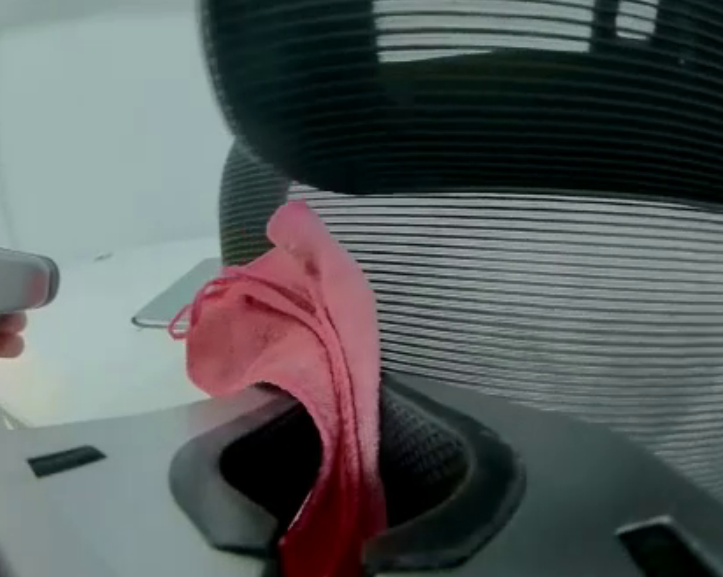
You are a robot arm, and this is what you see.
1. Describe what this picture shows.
A pinkish-red cloth is held up by a gripper in front of a black office chair, with a pale surface and a flat grey object behind it on the left.
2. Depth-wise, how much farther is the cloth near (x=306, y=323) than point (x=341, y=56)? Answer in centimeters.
5.1 cm
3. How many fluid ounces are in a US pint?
16 fluid ounces
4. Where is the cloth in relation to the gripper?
The cloth is held in the gripper's dark opening, in front of the chair.
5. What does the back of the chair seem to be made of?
It seems to be made of a dark, see-through mesh.
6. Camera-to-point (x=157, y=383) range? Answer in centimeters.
23.2 cm
